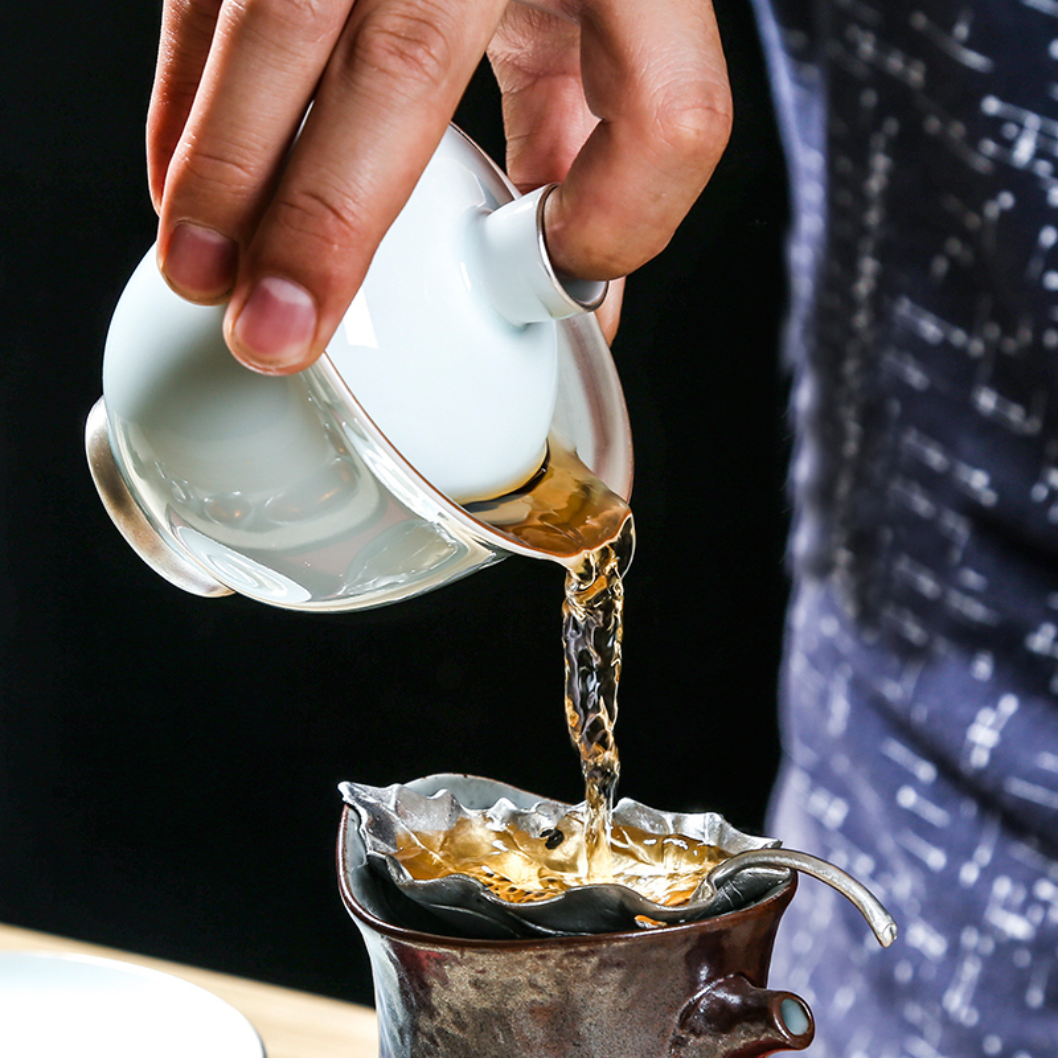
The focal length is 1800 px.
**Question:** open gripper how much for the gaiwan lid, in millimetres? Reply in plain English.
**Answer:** Around 63 mm across.

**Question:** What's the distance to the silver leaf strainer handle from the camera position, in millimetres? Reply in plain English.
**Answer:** I'd estimate 293 mm.

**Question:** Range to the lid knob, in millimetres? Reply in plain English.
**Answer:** The camera is 313 mm from the lid knob.

